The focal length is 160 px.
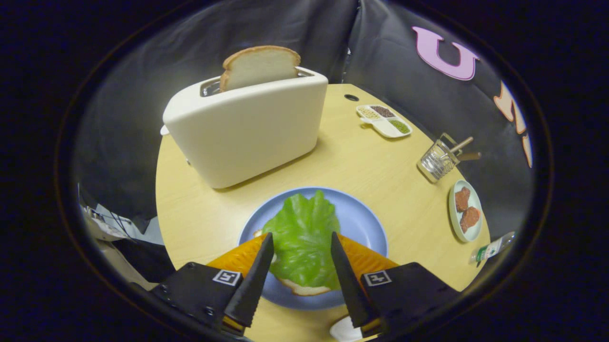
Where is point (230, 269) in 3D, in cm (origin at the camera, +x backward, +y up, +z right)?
(-7.4, -6.8, -5.0)

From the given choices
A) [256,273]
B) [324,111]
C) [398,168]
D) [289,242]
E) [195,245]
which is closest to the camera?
[256,273]

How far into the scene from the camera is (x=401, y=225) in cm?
23.6

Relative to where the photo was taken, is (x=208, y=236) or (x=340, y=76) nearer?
(x=208, y=236)

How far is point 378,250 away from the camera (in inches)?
7.21

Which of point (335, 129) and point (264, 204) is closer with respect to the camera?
point (264, 204)

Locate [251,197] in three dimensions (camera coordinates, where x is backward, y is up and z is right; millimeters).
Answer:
(-236, -37, -92)

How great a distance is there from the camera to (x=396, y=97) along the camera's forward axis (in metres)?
0.523

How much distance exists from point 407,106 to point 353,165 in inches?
20.16

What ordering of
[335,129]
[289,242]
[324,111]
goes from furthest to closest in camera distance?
1. [324,111]
2. [335,129]
3. [289,242]

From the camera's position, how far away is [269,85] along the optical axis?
0.130 meters

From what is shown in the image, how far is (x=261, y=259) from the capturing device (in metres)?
0.096

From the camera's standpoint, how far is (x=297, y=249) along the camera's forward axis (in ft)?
0.447

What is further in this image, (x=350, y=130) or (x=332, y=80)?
(x=332, y=80)

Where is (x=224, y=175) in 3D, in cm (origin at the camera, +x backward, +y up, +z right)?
(-19.8, 0.3, -11.9)

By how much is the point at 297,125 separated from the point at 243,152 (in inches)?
3.23

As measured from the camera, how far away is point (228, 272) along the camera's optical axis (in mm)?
63

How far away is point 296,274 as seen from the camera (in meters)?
0.119

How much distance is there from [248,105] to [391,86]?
0.681 m

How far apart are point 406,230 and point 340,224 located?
0.138 metres

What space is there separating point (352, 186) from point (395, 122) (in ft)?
0.999

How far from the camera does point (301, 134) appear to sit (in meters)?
0.226

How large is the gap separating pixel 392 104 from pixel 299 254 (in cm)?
74.1
